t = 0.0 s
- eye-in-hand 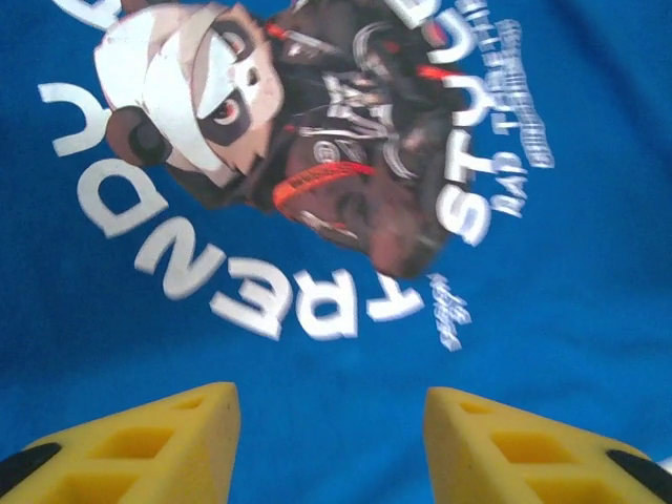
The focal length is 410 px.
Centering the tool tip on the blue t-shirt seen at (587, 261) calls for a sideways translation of 15.2cm to the right.
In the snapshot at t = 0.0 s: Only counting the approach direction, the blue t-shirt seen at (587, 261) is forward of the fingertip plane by 14.9cm.
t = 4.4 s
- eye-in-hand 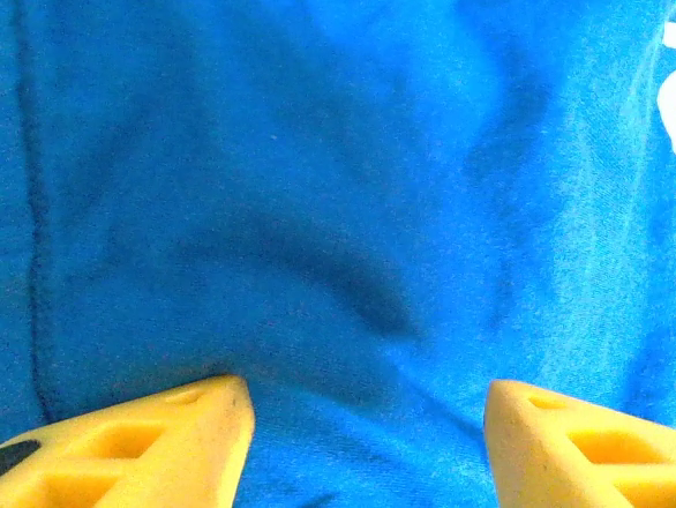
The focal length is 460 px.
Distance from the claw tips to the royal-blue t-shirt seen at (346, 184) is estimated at 4.5cm.
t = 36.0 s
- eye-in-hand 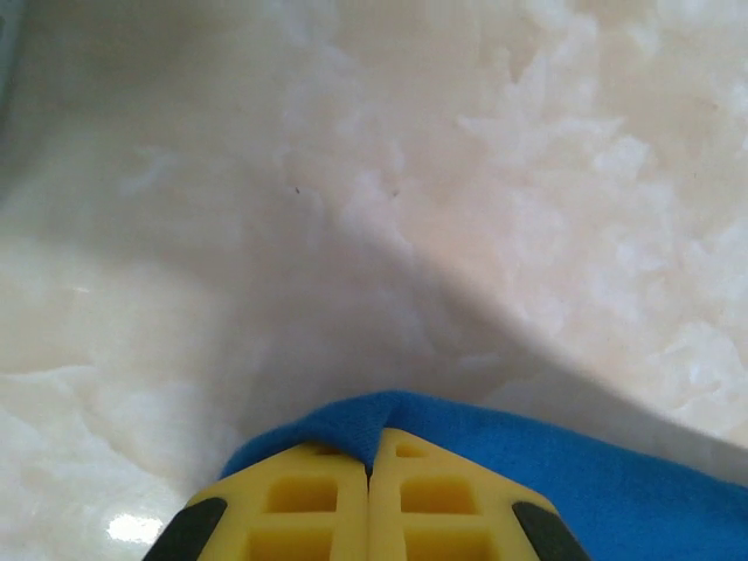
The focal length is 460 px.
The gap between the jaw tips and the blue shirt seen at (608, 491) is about 11.3cm.
